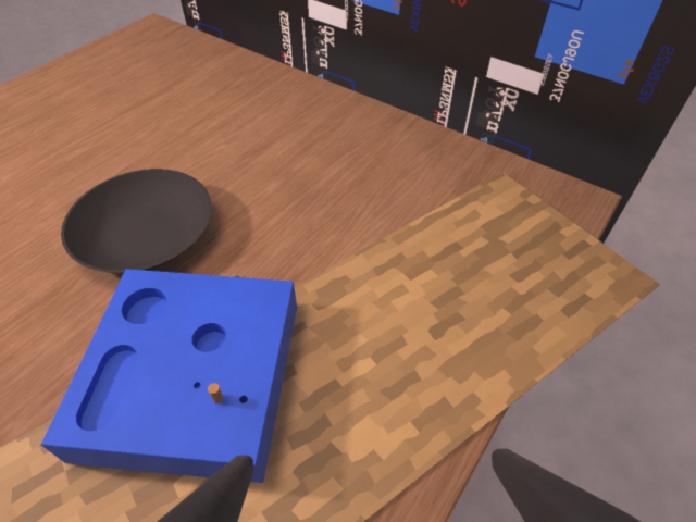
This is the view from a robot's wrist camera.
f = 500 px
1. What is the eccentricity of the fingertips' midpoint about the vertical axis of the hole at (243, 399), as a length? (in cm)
14
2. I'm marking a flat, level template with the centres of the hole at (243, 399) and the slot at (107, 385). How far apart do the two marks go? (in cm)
10
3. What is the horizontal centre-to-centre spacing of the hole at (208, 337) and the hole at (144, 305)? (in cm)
7
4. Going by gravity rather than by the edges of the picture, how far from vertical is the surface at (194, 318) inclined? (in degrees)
90
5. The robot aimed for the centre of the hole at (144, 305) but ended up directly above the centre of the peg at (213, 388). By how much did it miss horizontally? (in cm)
11
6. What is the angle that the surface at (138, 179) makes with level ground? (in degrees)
50
